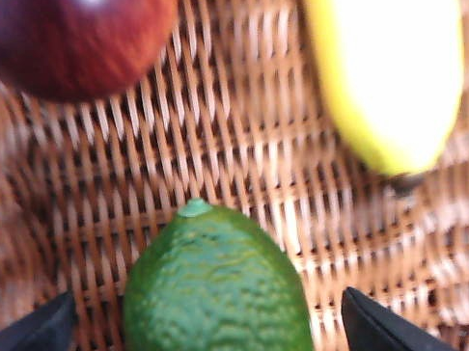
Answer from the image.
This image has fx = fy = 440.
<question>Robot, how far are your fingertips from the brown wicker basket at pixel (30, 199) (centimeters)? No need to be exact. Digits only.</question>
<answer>7</answer>
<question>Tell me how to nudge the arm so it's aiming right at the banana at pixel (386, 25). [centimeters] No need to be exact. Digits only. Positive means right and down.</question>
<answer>(5, -7)</answer>
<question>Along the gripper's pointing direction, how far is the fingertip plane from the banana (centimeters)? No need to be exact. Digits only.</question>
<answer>3</answer>
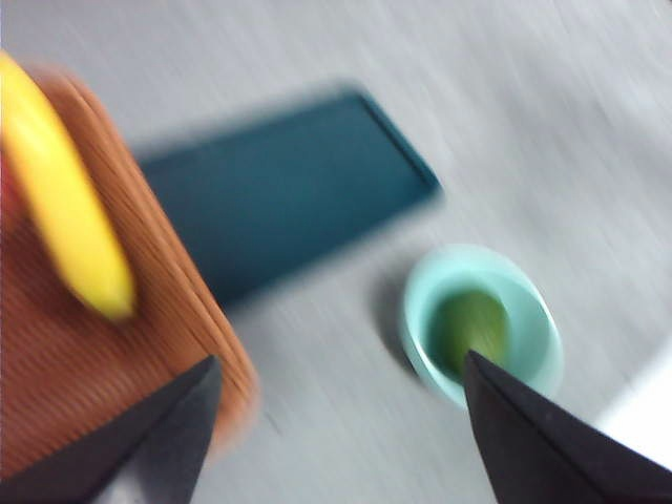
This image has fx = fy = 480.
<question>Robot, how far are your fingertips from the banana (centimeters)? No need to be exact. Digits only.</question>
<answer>27</answer>
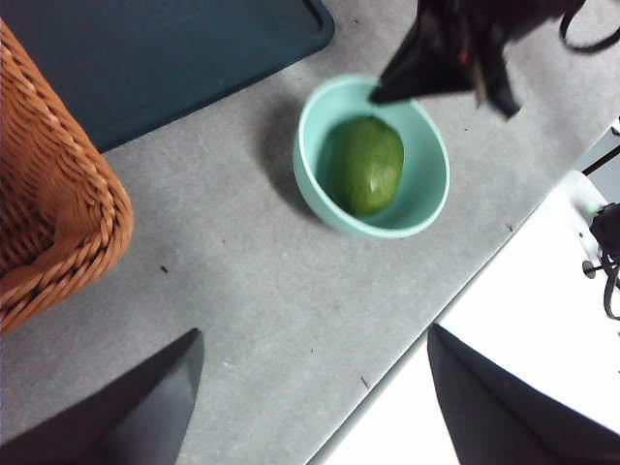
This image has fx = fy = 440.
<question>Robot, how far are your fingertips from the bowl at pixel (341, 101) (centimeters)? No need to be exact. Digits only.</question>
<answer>24</answer>
